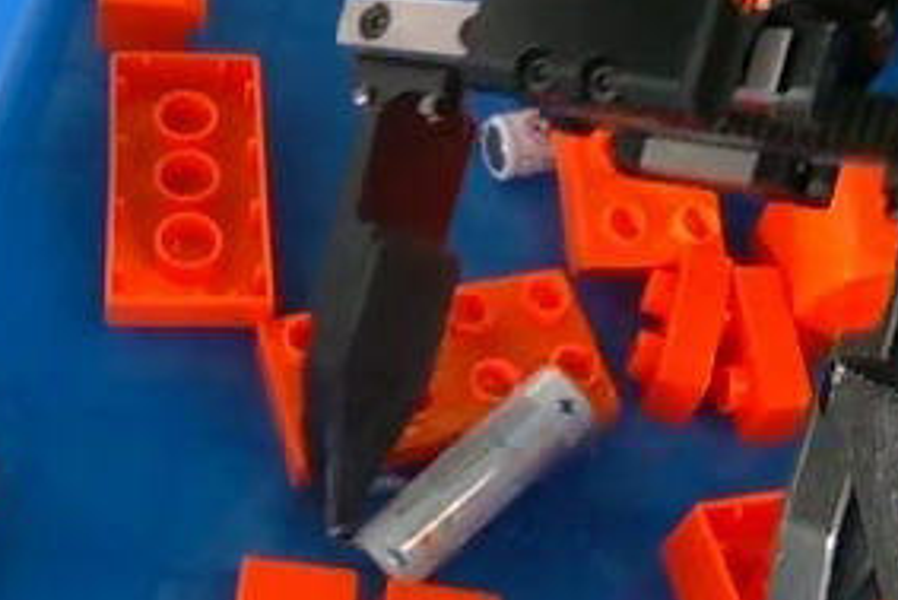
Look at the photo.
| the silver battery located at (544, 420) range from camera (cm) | 21 |
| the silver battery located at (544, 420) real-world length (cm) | 4 |
